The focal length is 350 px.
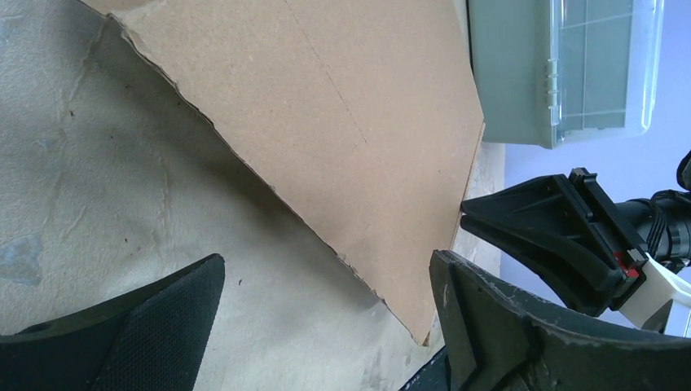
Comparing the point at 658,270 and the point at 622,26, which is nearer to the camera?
the point at 658,270

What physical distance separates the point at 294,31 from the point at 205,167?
0.261 ft

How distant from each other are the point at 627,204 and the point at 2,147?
368mm

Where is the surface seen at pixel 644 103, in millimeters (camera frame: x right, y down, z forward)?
(360, -116, 425)

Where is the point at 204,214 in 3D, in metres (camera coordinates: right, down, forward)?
(-0.073, 0.008, 0.175)

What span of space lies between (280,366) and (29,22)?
208 millimetres

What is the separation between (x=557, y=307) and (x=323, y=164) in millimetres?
102

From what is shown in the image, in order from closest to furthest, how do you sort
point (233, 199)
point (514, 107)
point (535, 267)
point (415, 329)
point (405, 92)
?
1. point (233, 199)
2. point (405, 92)
3. point (415, 329)
4. point (535, 267)
5. point (514, 107)

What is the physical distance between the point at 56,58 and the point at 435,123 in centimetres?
21.6

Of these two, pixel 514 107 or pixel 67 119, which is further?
pixel 514 107

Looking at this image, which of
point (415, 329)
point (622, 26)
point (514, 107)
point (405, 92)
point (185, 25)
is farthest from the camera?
point (514, 107)

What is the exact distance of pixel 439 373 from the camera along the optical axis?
17.65 inches

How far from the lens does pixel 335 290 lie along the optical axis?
267 mm

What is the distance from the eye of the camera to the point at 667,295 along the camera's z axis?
0.221m

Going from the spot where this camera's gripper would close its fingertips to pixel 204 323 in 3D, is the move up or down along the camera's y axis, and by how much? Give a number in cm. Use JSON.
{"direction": "down", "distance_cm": 2.2}

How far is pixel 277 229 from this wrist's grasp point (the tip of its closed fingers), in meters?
0.077

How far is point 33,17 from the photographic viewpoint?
0.391ft

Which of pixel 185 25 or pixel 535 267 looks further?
pixel 535 267

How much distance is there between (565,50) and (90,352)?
1.771ft

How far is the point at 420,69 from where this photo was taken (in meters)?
0.235

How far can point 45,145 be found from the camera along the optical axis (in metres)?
0.123

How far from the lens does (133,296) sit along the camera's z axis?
0.096m

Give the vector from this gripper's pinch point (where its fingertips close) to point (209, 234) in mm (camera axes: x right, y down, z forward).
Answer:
(-64, -6, 29)

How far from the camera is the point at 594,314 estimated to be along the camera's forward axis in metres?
0.260

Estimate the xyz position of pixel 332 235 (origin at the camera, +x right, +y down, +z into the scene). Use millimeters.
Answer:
(-8, 17, 163)

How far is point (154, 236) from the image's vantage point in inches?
6.09

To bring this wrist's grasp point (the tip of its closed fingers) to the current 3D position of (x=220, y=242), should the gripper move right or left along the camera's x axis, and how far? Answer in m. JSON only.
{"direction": "left", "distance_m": 0.060}
